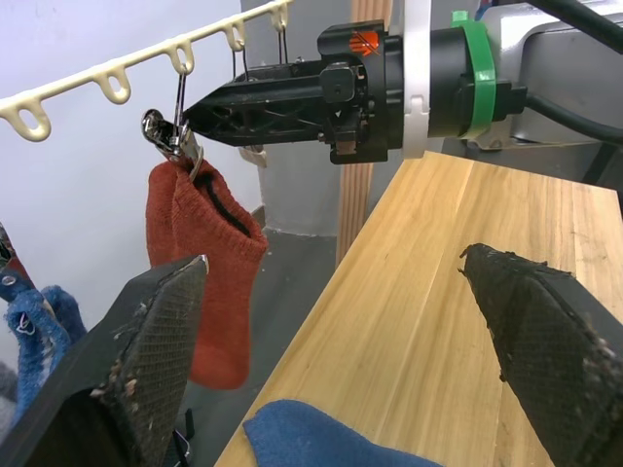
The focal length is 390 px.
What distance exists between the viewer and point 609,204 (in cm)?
48.6

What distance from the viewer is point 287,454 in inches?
10.84

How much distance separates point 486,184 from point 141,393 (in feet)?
1.818

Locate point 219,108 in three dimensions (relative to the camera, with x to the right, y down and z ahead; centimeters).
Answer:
(-4.0, -5.4, 17.2)

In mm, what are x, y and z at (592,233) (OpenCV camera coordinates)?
(334, 4, 447)

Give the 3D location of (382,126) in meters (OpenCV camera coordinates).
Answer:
(0.032, -0.046, 0.171)

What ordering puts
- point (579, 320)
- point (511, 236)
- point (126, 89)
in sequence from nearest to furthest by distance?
point (579, 320)
point (126, 89)
point (511, 236)

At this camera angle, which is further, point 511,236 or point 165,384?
point 511,236

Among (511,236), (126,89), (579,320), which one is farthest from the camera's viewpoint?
(511,236)

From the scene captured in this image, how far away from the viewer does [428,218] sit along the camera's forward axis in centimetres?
48.7

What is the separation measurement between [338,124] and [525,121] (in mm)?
83

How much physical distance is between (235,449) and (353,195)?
1.260ft

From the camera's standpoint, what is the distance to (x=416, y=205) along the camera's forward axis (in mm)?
510

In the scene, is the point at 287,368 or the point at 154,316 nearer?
the point at 154,316

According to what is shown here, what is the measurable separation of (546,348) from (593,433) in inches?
0.59

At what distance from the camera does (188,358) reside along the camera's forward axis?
0.085 metres

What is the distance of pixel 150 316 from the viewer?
0.068m

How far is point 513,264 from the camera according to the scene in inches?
3.39

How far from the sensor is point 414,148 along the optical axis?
17.5 centimetres

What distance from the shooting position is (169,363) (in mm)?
74

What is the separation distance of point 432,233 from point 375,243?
7.2cm

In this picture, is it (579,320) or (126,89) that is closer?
(579,320)

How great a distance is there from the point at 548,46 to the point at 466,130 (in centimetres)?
4.3
